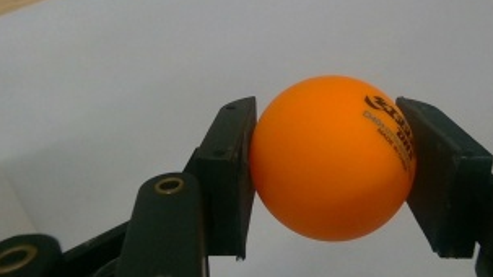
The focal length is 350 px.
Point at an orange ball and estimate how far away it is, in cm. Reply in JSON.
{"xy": [334, 158], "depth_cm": 8.0}
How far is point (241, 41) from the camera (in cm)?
27.9
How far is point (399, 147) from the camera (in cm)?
8.5
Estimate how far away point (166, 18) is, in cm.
27.4
